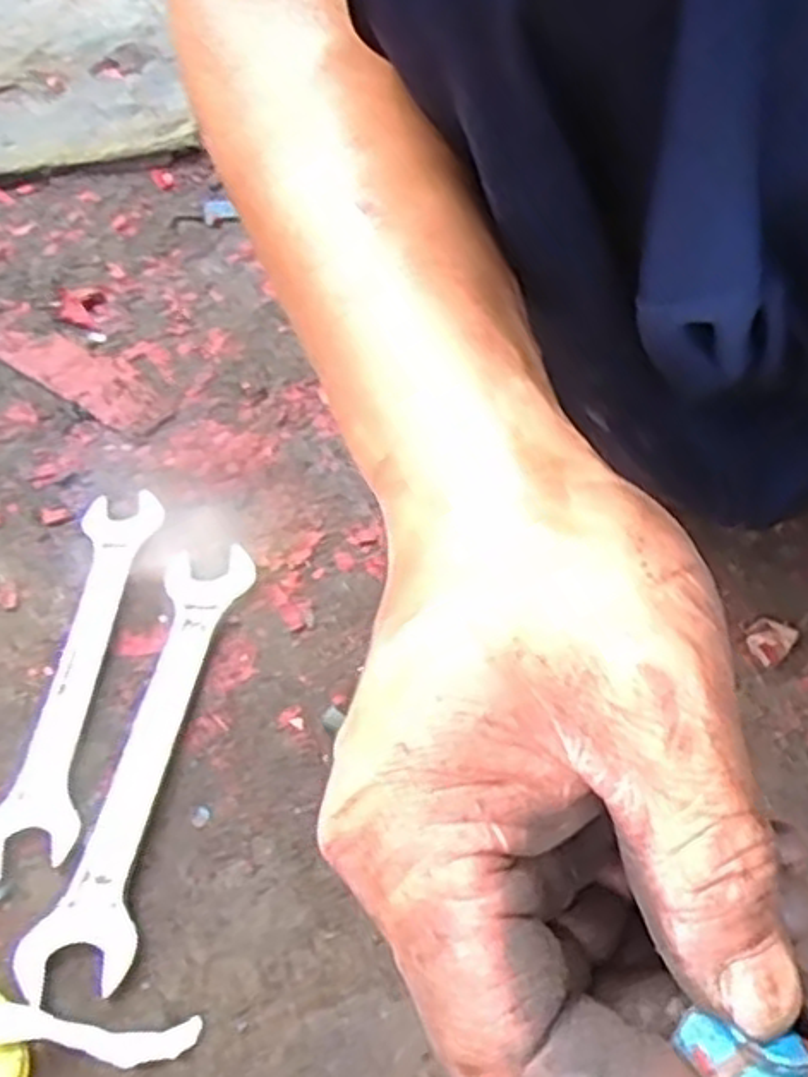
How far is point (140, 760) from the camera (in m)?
0.466
